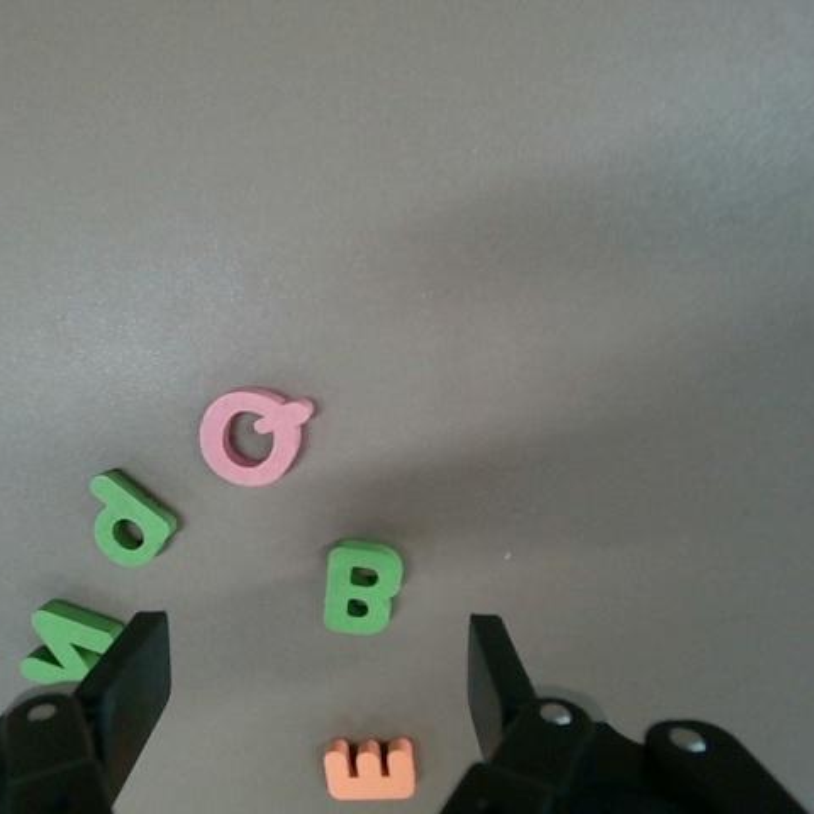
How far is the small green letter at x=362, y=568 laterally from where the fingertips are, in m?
0.012 m to the right
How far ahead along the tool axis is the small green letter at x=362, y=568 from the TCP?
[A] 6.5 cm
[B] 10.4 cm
[A]
